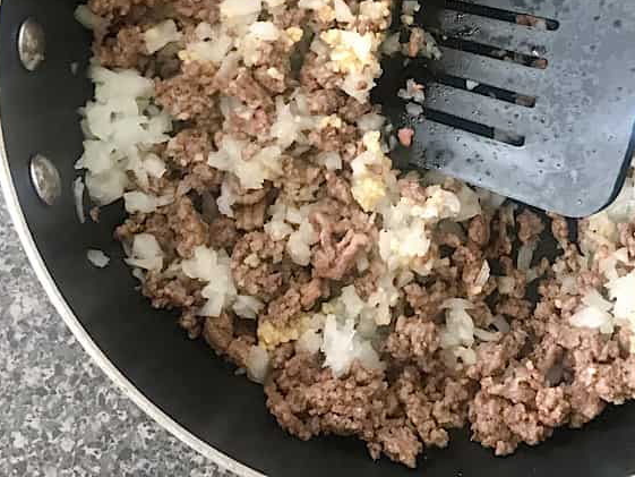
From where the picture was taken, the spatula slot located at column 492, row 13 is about 61.6 cm away.
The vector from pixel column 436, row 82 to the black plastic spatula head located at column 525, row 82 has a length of 3.8 cm.
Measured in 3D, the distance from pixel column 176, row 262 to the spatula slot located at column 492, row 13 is 14.1 cm.
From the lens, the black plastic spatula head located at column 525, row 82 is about 60.1 cm away.
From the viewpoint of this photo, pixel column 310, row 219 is 61.9 cm away.
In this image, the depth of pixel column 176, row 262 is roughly 61.7 cm.
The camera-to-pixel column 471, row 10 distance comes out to 61.9 cm.
